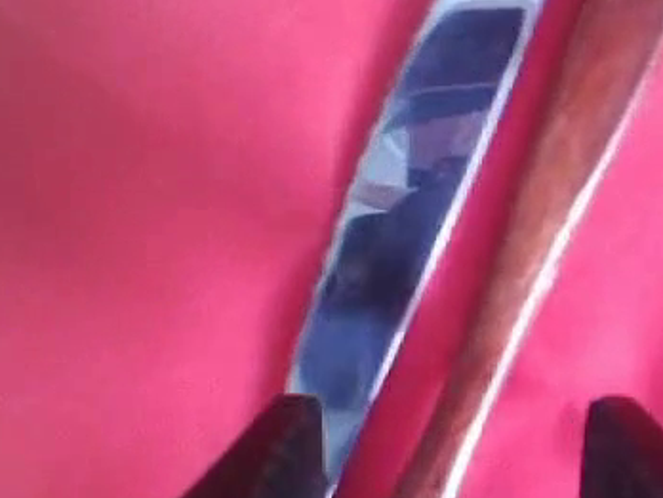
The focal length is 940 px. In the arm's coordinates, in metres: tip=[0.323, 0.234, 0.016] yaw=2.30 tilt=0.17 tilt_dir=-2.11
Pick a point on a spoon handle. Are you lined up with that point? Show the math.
Spoon handle: pixel (585, 107)
Where the gripper would land: (463, 395)
Gap right in the picture ~ 0.017 m
Gap up in the picture ~ 0.043 m
Picture right, in the arm's axes = (cos(yaw), sin(yaw)) = (cos(2.30), sin(2.30)) = (-0.666, 0.746)
Picture up, in the arm's axes = (-sin(yaw), cos(yaw)) = (-0.746, -0.666)
Move = gap right * picture right + gap up * picture up = 0.017 * (-0.666, 0.746) + 0.043 * (-0.746, -0.666) = (-0.043, -0.016) m
New position = tip + move = (0.323, 0.234) + (-0.043, -0.016) = (0.280, 0.218) m
Distance to move = sqrt((-0.043)**2 + (-0.016)**2) = 0.046 m
Lined up (within 0.02 m)? 0.046 >= 0.02, so no
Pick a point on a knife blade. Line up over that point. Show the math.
Knife blade: pixel (433, 145)
Where the gripper would land: (463, 395)
Gap right in the picture ~ -0.006 m
Gap up in the picture ~ 0.037 m
Picture right, in the arm's axes = (cos(yaw), sin(yaw)) = (cos(2.30), sin(2.30)) = (-0.666, 0.746)
Picture up, in the arm's axes = (-sin(yaw), cos(yaw)) = (-0.746, -0.666)
Move = gap right * picture right + gap up * picture up = -0.006 * (-0.666, 0.746) + 0.037 * (-0.746, -0.666) = (-0.024, -0.029) m
New position = tip + move = (0.323, 0.234) + (-0.024, -0.029) = (0.299, 0.205) m
Distance to move = sqrt((-0.024)**2 + (-0.029)**2) = 0.038 m
Lined up before the move (within 0.02 m)? 0.038 >= 0.02, so no
